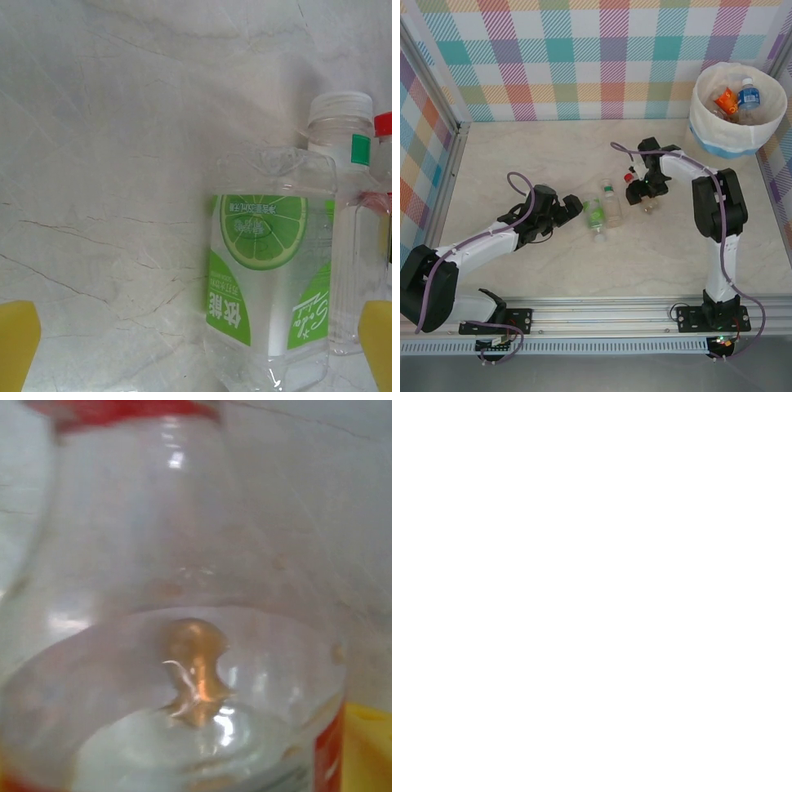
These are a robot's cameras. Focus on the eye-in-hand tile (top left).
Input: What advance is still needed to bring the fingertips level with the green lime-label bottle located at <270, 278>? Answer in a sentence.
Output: Only counting the approach direction, the green lime-label bottle located at <270, 278> is forward of the fingertip plane by 4.8 cm.
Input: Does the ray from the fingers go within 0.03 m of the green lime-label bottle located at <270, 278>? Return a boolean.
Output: False
